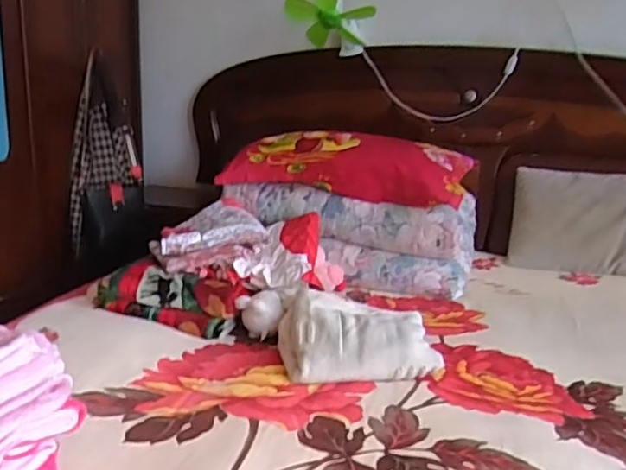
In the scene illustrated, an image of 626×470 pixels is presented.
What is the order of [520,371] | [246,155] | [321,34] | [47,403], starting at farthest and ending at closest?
[321,34] > [246,155] > [520,371] > [47,403]

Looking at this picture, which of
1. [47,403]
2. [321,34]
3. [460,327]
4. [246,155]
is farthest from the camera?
[321,34]

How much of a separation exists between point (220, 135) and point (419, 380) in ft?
4.625

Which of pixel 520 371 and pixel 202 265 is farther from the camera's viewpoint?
pixel 202 265

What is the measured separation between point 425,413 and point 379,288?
0.554m

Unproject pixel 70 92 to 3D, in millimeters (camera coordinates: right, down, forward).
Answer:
(-784, -463, 1985)

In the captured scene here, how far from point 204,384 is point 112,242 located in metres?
1.121

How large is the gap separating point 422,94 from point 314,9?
0.433m

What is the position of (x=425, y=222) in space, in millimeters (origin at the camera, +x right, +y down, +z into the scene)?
(281, -31, 1530)

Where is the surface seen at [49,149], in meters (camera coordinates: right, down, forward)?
(-0.838, -0.271, 1.953)

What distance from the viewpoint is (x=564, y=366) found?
1.305m

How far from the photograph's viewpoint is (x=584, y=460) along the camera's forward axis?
952 millimetres

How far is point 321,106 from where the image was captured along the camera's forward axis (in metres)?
2.168

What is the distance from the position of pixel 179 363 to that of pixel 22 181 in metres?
1.022

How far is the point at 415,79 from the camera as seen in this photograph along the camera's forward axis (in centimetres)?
196.1

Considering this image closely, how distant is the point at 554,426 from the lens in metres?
1.044

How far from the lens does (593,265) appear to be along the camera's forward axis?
5.660 feet

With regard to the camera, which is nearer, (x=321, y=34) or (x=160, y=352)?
(x=160, y=352)

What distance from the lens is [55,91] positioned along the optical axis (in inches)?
76.35

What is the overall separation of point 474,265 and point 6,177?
1.420 m

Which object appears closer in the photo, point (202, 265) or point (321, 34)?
point (202, 265)

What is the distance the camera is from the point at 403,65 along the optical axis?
1959 millimetres

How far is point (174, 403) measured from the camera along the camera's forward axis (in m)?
1.064
